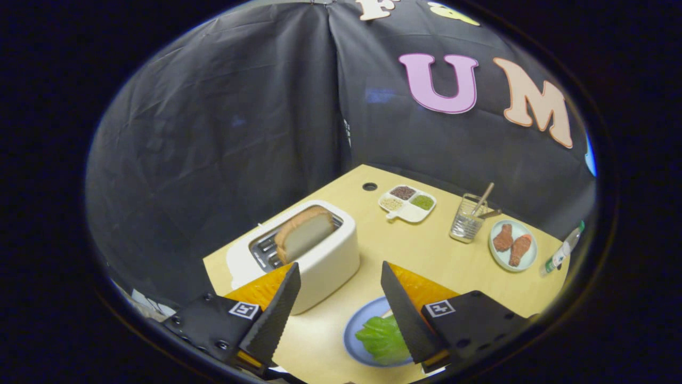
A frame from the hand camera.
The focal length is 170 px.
Check which of the point at (384, 85) and the point at (325, 241) is farther from the camera.
point at (384, 85)
What's the camera's distance to the blue plate near (356, 322) (mm)? Number only.
233
Compute the norm of the vector from the blue plate near (356, 322) to the point at (225, 153). (Unit: mm) Number only.
691
Check whether the distance from the camera to the point at (282, 151) exceeds 1300 mm.
no
Camera distance of the point at (248, 121) (mm)? Number only.
511
